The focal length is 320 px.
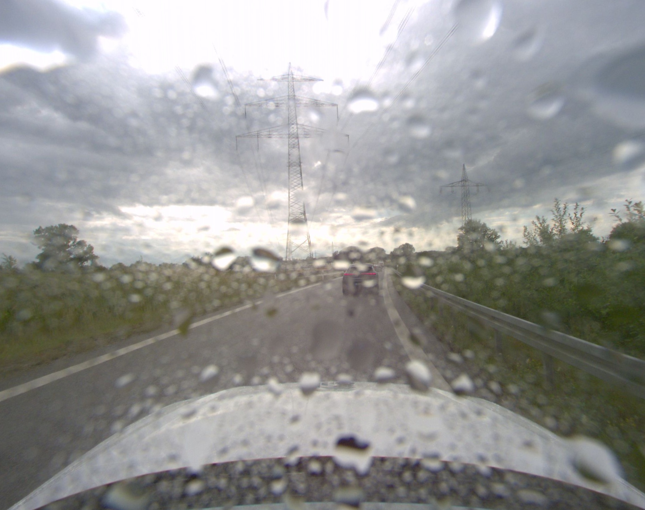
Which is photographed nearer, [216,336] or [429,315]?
[216,336]

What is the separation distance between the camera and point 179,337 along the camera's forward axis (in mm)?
6930

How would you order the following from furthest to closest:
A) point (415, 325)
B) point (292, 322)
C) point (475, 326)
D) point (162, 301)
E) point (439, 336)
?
1. point (162, 301)
2. point (292, 322)
3. point (415, 325)
4. point (475, 326)
5. point (439, 336)

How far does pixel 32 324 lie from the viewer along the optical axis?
7.99m

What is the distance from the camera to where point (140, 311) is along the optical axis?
12.3 meters

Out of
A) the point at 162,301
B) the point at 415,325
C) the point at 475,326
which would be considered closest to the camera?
the point at 475,326

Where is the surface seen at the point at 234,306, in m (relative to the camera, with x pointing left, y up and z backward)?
(3.34, -1.92, -12.29)

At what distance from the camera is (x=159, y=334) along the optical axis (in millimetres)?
6928

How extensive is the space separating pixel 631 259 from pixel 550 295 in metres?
2.11

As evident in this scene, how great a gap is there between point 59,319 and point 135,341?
5.30 m

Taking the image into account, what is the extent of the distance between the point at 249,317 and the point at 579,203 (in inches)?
425

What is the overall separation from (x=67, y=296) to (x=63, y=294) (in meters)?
0.18

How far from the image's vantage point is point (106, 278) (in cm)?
1524

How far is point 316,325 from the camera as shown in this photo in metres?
8.04

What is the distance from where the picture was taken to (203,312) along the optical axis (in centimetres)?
1067

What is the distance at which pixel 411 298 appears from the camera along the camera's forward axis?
12.2 m

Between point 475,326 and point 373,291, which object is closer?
point 475,326

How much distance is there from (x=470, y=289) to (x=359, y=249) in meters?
5.30

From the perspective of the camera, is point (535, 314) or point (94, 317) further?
point (94, 317)

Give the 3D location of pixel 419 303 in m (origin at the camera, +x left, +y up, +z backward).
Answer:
(-3.09, -1.53, -10.30)

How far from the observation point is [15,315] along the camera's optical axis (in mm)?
9156

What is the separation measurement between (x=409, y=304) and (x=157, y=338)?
27.1 ft

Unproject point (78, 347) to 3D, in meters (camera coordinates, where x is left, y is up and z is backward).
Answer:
(4.65, -1.74, -6.18)
